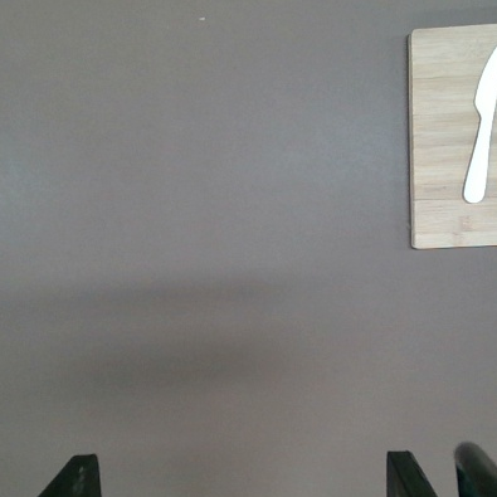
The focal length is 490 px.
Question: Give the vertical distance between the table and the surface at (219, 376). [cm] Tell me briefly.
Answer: Measured up from the table, the surface at (219, 376) is at 0.0 cm.

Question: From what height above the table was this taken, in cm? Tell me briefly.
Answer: The camera is 56.9 cm above the table.

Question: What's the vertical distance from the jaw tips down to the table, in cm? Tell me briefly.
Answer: The fingertips are 41.7 cm off the table.

